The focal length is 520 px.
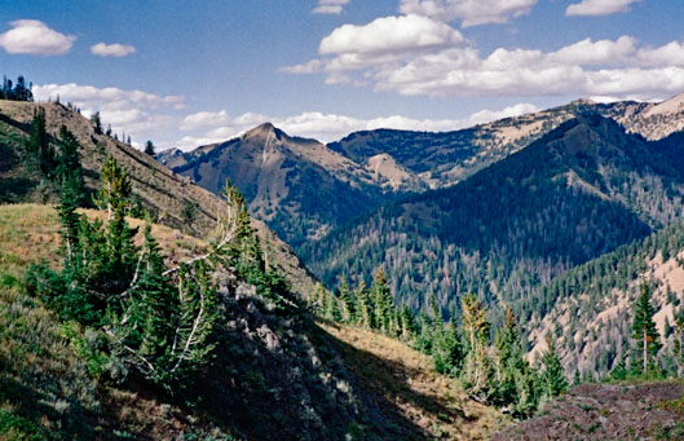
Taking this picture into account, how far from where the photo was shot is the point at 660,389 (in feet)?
92.5

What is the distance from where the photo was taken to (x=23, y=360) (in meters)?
20.5

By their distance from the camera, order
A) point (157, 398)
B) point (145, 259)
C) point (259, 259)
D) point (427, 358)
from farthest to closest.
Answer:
point (427, 358)
point (259, 259)
point (145, 259)
point (157, 398)

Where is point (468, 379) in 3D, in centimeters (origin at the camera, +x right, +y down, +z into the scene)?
(1648, 2062, 6776)

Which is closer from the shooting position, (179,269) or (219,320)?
(179,269)

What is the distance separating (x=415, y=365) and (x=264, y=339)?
35870 mm

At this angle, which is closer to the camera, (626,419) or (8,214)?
(626,419)

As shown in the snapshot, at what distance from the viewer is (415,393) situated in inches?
2134

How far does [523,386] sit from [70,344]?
70147 millimetres

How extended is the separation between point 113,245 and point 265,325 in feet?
45.4

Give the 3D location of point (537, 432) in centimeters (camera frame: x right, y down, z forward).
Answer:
(1077, 1167, 2868)

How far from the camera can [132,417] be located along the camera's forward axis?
873 inches

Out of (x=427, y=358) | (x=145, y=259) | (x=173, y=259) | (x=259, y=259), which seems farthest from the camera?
(x=427, y=358)

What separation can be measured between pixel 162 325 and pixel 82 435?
23.4 ft

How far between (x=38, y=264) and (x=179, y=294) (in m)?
8.30

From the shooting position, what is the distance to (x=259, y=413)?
29745 mm

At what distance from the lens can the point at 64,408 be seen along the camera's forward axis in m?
18.8

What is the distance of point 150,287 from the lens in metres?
26.8

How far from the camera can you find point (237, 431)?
1036 inches

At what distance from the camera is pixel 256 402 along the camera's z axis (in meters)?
30.4

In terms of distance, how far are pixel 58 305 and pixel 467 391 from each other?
52.0 metres

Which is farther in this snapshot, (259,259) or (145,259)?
(259,259)

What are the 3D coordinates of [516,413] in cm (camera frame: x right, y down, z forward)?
(2352, 2590, 7010)
